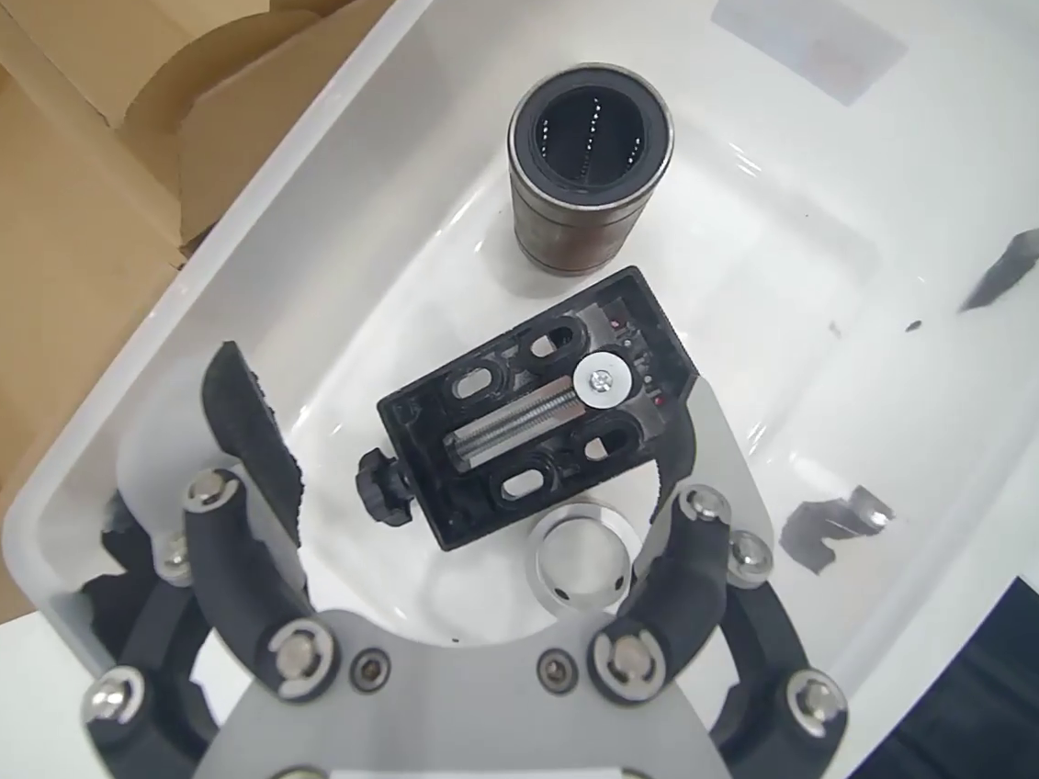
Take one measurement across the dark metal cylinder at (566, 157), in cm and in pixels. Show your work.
True size ≈ 4.9 cm
Opposite edges: (510, 126), (646, 203)
Apparent size = √((646 - 510)² + (203 - 126)²) = 156 px
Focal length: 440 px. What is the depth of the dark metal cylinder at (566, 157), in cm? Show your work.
Distance = focal length × true size / apparent size = 440 × 4.9 / 156 = 13.8 cm
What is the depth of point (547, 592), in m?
0.19
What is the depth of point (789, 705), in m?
0.06
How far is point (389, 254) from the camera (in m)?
0.21
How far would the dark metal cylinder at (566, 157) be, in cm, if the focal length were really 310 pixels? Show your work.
Distance = focal length × true size / apparent size = 310 × 4.9 / 156 = 9.7 cm
